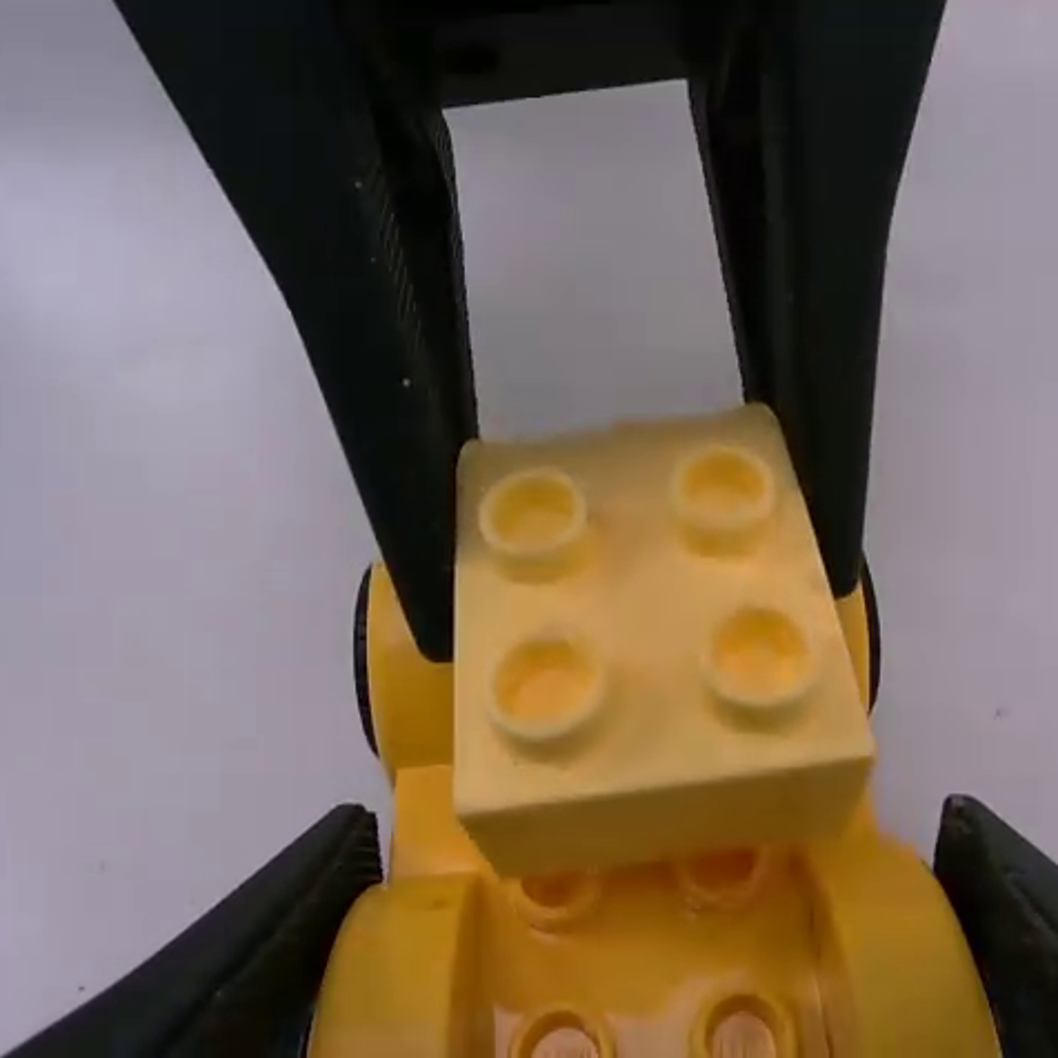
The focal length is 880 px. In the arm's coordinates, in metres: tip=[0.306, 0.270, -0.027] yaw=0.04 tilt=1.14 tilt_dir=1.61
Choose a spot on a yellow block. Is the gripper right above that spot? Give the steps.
Yellow block: pixel (659, 690)
Spot straight below the gripper: (655, 854)
Gap right in the image ~ 0.000 m
Gap up in the image ~ 0.003 m
Image right, in the arm's axes = (cos(yaw), sin(yaw)) = (cos(0.04), sin(0.04)) = (0.999, 0.040)
Image up, in the arm's axes = (-sin(yaw), cos(yaw)) = (-0.040, 0.999)
Move = gap right * image right + gap up * image up = 0.000 * (0.999, 0.040) + 0.003 * (-0.040, 0.999) = (0.000, 0.003) m
New position = tip + move = (0.306, 0.270) + (0.000, 0.003) = (0.306, 0.273) m
Distance to move = sqrt(0.000**2 + 0.003**2) = 0.003 m
Lined up (within 0.02 m)? 0.003 < 0.02, so yes
